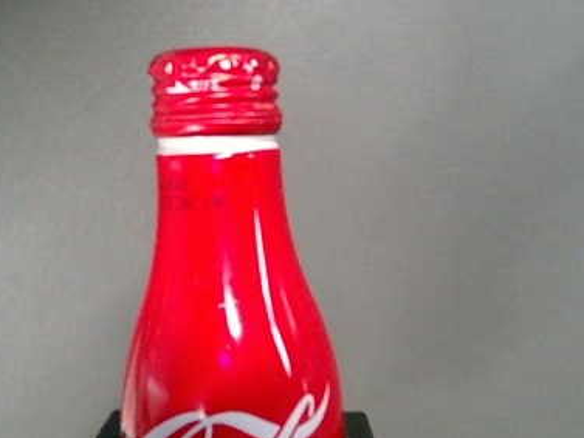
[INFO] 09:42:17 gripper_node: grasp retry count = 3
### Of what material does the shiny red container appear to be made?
Metal, probably aluminium

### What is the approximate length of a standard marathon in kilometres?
About 42.2 kilometres

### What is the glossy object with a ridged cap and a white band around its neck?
A bottle

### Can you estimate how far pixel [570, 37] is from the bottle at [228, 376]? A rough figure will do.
Estimated: 30 centimeters.

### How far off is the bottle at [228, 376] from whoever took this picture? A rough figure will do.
Its depth is about 11 centimeters.

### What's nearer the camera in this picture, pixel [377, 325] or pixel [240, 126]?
pixel [240, 126]

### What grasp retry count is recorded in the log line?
3 retries

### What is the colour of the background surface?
The background surface is grey.

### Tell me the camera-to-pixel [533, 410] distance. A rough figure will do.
That's 35 centimeters.

